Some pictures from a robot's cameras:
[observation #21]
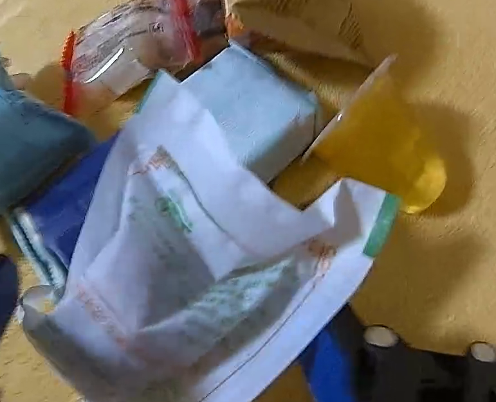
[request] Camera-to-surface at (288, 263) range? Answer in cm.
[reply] 9.2 cm
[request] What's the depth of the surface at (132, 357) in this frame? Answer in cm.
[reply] 8.5 cm
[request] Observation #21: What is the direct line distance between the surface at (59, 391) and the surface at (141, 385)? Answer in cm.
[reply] 4.9 cm
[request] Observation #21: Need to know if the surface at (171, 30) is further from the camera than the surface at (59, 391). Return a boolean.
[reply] true
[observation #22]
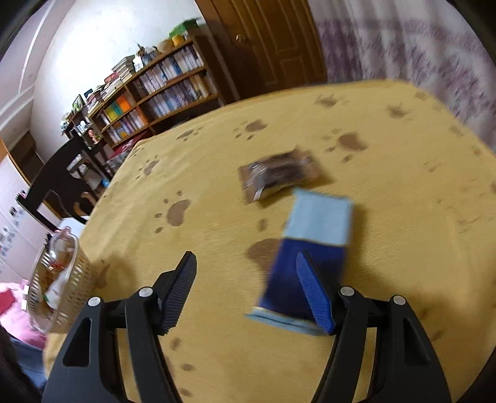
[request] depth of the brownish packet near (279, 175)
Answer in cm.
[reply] 19.4 cm
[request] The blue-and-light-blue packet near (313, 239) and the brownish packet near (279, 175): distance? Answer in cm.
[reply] 7.7 cm
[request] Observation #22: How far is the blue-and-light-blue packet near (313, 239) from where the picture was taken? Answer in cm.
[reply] 14.6 cm
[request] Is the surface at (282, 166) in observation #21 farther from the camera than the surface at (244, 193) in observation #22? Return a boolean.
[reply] false
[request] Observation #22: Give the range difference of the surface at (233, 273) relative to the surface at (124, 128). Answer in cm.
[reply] -154.6 cm
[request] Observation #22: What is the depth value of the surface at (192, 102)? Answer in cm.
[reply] 142.1 cm
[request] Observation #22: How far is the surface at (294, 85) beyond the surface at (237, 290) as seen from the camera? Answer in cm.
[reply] 117.2 cm
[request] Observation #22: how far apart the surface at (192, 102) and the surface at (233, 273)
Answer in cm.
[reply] 163.2 cm
